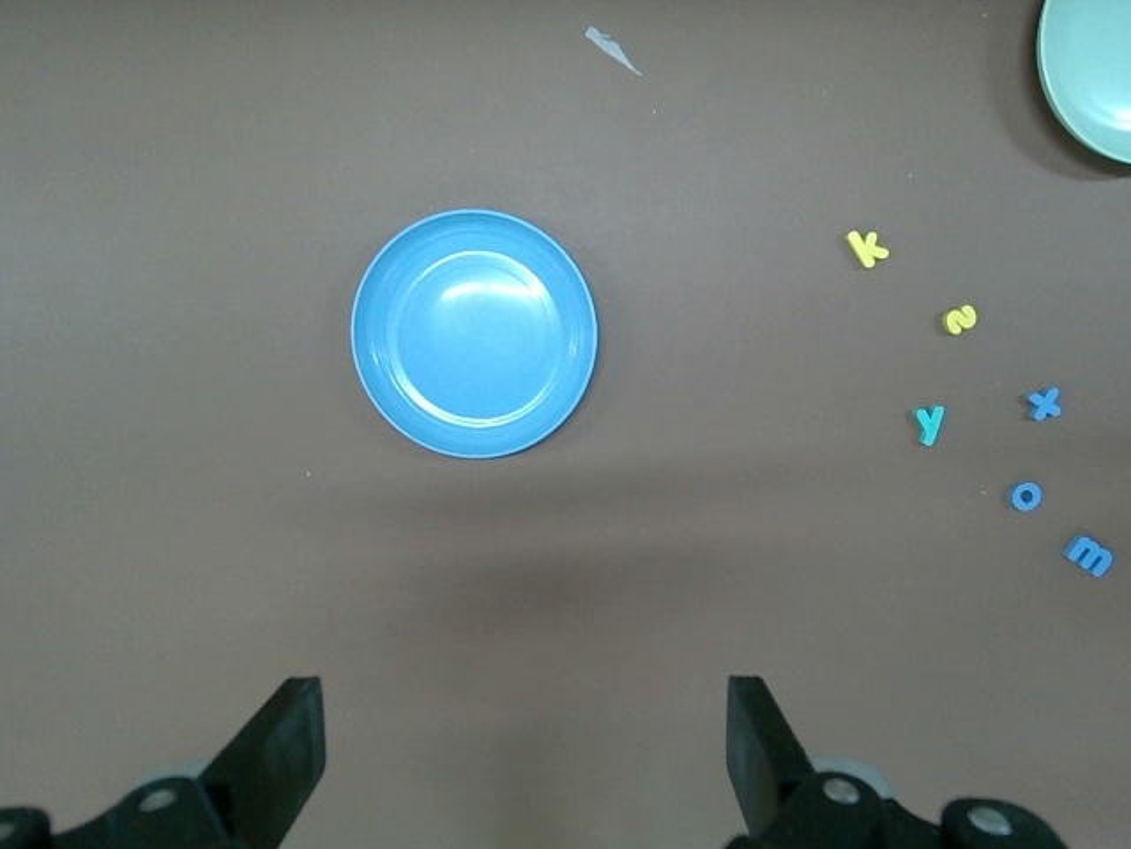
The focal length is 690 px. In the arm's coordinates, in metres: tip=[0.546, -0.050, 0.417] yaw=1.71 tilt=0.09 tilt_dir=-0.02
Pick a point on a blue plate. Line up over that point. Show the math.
Blue plate: at (472, 308)
Going straight down, the gripper lands at: (566, 419)
Offset right in the image ≈ -0.076 m
Offset up in the image ≈ 0.093 m
Image right, in the arm's axes = (cos(yaw), sin(yaw)) = (cos(1.71), sin(1.71)) = (-0.139, 0.990)
Image up, in the arm's axes = (-sin(yaw), cos(yaw)) = (-0.990, -0.139)
Move = offset right × image right + offset up × image up = -0.076 × (-0.139, 0.990) + 0.093 × (-0.990, -0.139) = (-0.082, -0.088) m
Target = tip + move = (0.546, -0.050) + (-0.082, -0.088) = (0.464, -0.138) m
Distance to move = √((-0.082)² + (-0.088)²) = 0.120 m
Lined up before the move (within 0.02 m)? 0.120 ≥ 0.02, so no
